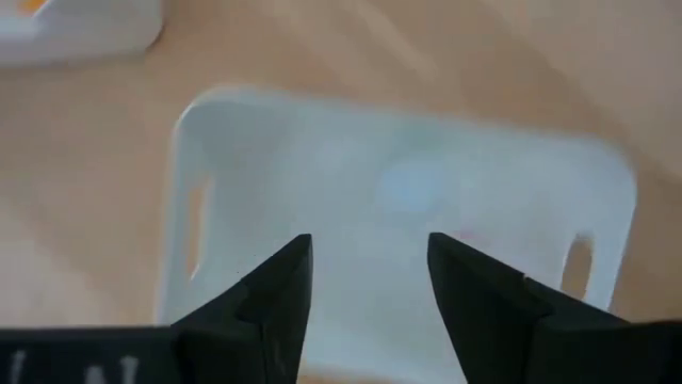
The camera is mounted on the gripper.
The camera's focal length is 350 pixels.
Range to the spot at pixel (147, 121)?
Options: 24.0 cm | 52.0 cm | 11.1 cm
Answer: 24.0 cm
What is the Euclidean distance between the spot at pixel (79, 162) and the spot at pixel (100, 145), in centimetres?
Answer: 2.2 cm
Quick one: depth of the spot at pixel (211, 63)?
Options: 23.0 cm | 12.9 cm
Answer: 23.0 cm
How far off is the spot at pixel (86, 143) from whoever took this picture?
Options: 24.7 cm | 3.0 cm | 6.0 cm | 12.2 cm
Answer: 24.7 cm
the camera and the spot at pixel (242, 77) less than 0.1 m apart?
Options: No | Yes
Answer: No
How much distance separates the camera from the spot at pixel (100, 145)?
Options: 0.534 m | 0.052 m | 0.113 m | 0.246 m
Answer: 0.246 m
